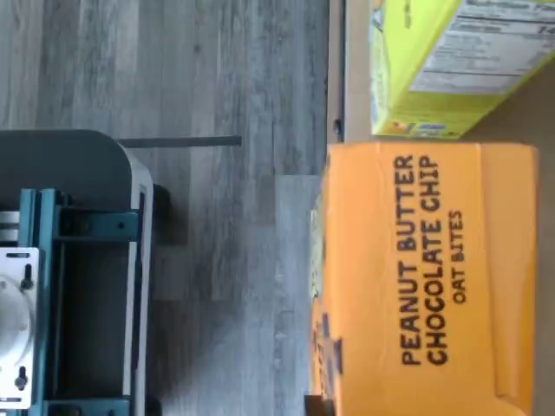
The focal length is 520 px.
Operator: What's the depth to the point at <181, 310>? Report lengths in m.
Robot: 1.006
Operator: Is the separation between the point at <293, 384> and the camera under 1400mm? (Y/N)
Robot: Y
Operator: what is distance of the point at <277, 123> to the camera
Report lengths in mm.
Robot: 1047
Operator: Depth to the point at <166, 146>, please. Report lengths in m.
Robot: 1.055
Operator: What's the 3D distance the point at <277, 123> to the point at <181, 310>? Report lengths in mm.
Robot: 413
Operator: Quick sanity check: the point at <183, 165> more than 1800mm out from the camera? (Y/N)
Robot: N
